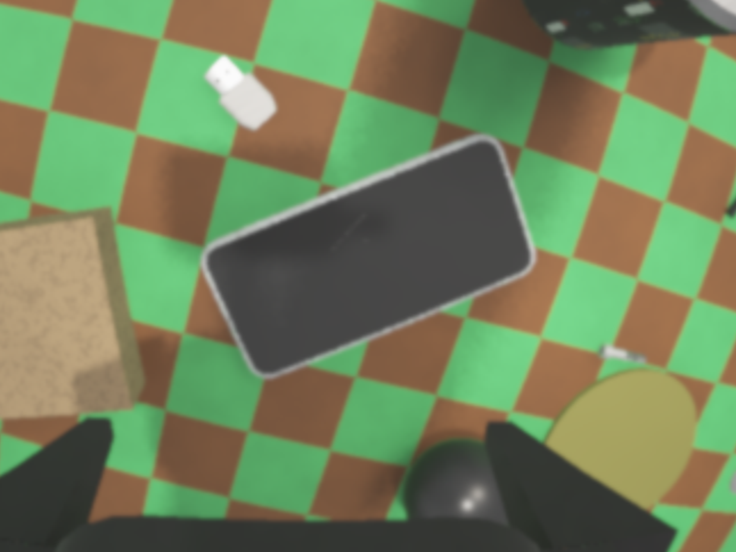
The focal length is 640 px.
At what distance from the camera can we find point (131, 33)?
0.819ft

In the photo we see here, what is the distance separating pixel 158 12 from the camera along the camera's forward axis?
0.817 ft

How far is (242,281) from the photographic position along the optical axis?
27.7 cm

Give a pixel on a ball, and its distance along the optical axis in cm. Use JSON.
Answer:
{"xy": [452, 482], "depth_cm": 27.6}

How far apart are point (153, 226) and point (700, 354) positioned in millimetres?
297

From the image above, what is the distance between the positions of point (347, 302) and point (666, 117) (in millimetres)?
182

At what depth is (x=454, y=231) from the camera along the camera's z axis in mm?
284

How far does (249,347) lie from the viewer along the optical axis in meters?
0.286

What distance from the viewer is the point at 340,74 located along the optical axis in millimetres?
267

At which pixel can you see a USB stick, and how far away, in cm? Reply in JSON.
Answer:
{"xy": [240, 94], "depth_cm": 25.7}

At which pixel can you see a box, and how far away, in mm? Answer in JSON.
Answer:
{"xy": [12, 318], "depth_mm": 245}

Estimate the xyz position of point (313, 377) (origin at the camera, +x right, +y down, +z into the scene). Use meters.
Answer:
(-0.026, 0.048, 0.303)

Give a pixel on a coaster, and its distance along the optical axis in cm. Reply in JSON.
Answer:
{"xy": [630, 432], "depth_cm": 33.3}

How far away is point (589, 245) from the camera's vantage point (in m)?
0.303

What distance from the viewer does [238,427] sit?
30.5 cm

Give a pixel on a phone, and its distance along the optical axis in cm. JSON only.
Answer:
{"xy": [370, 256], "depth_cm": 28.2}

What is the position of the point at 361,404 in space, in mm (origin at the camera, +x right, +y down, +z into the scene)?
(-3, 63, 310)

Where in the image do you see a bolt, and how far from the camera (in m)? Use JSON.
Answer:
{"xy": [620, 354], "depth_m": 0.315}
